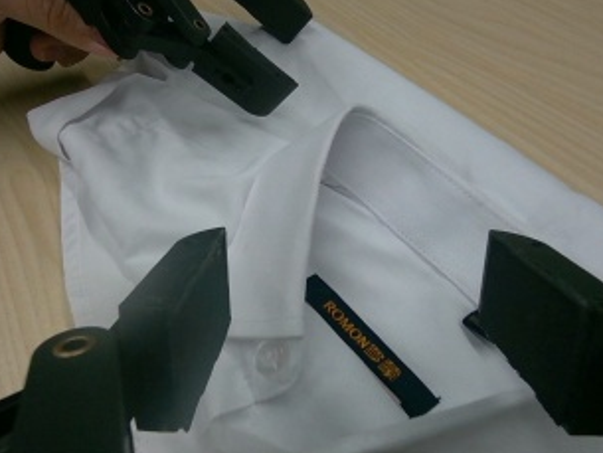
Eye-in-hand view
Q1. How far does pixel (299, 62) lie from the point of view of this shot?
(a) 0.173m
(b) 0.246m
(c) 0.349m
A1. (b) 0.246m

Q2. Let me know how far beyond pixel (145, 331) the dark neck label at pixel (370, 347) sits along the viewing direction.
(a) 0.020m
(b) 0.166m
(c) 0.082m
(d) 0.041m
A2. (c) 0.082m

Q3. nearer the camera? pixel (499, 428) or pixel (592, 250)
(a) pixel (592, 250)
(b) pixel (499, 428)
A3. (b) pixel (499, 428)

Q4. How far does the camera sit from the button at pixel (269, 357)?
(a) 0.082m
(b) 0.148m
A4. (b) 0.148m

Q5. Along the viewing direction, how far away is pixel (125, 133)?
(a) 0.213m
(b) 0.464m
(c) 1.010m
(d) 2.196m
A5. (a) 0.213m

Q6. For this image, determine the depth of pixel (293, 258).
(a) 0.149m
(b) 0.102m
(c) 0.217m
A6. (a) 0.149m

